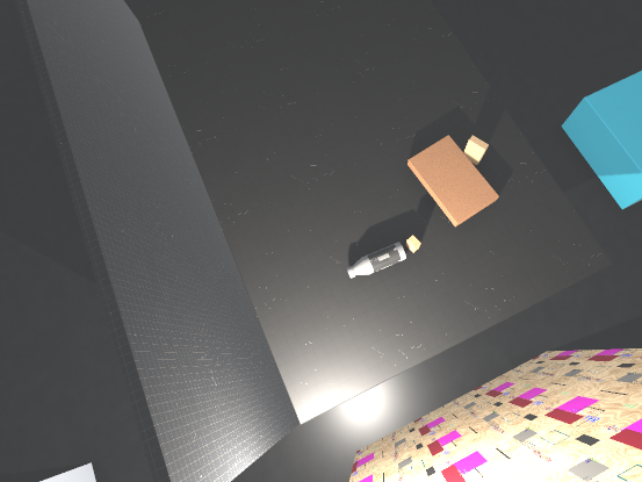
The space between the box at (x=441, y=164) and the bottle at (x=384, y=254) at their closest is 0.156 meters.
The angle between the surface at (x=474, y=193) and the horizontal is 0 deg.
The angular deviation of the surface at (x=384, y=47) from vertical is 90 deg.
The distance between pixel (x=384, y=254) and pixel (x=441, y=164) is 0.307 meters.
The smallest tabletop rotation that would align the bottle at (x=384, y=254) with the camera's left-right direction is 21 deg.
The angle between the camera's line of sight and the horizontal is 72 deg.
